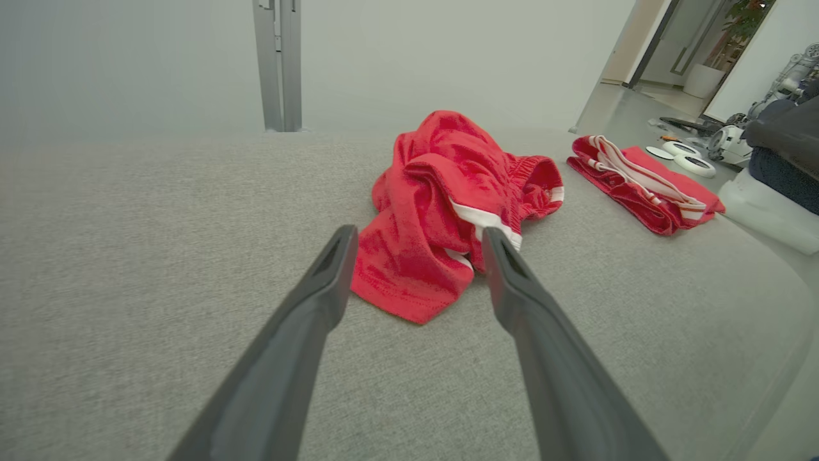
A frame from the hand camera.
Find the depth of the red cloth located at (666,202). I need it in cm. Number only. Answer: 36.8
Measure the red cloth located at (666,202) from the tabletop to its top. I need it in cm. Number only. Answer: 4.4
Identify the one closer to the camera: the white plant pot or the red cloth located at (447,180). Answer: red cloth
